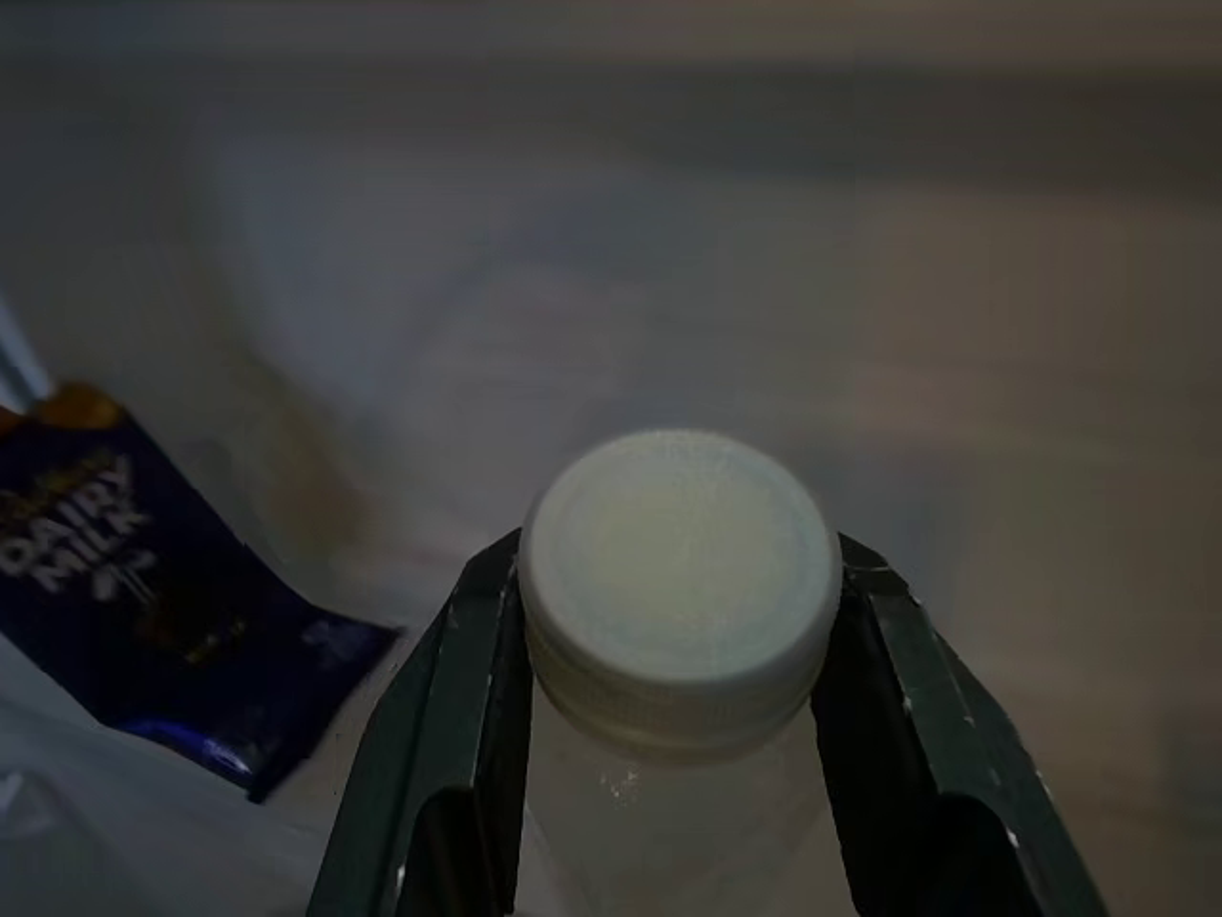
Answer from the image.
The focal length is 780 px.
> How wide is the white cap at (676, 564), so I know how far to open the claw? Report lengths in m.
Roughly 0.032 m.
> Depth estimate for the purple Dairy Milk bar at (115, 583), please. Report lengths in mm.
161 mm or so.
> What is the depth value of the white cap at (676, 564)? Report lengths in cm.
Looks like 8.2 cm.
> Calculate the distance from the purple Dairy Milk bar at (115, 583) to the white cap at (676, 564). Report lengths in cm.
Approximately 13.7 cm.
